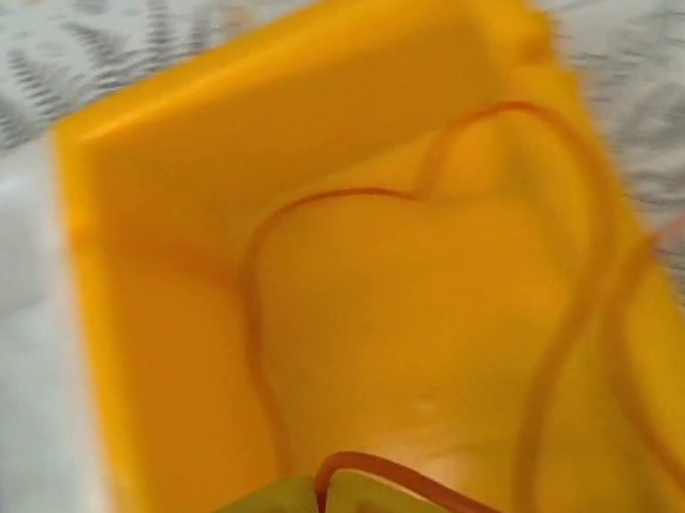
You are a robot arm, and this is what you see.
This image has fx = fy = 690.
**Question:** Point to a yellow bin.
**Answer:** 184,197

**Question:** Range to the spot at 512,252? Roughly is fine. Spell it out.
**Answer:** Two hundred ten millimetres.

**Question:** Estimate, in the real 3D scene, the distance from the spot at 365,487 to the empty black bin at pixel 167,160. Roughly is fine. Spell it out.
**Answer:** No empty black bin in this image.

